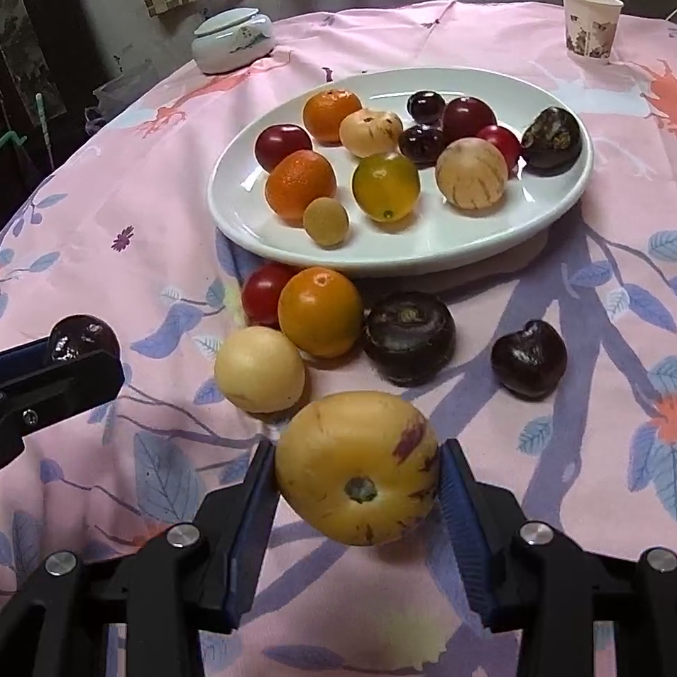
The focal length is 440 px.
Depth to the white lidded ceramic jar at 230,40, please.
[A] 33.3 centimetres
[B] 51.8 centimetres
[B]
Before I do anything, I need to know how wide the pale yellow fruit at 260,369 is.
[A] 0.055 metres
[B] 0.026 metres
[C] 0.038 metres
[C]
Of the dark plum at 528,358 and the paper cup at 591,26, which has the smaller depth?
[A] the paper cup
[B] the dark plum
[B]
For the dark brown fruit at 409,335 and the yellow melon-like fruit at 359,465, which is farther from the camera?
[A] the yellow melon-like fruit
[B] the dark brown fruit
[B]
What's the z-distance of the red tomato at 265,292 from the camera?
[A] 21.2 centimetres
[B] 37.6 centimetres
[A]
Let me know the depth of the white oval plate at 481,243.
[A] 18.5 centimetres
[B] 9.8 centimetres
[A]
